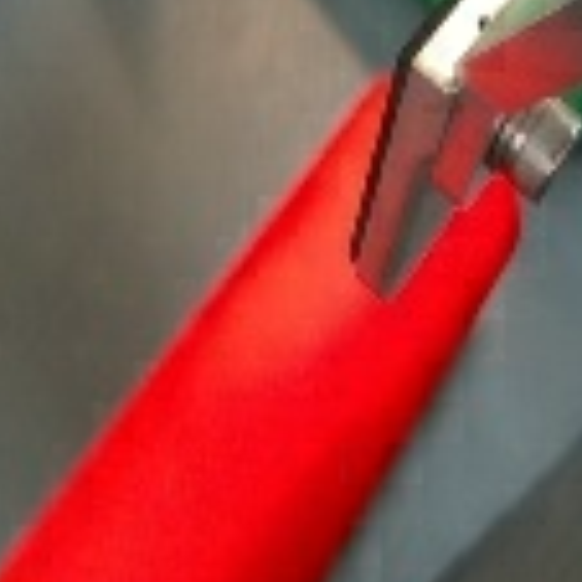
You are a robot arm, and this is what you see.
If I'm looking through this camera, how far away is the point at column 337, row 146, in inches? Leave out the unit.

8.1

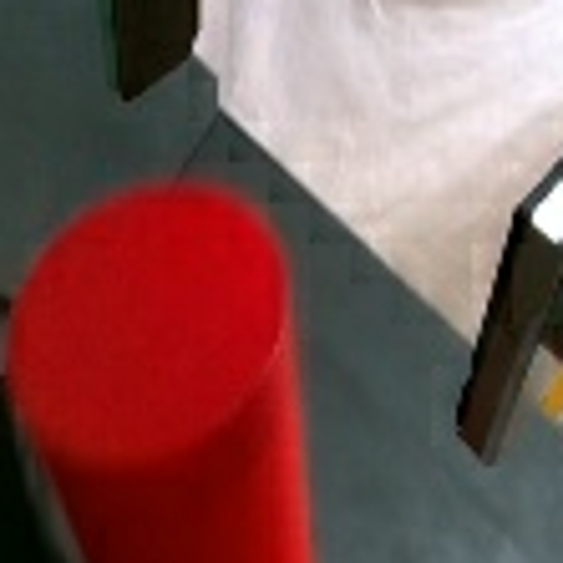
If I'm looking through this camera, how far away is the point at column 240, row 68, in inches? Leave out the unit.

32.3

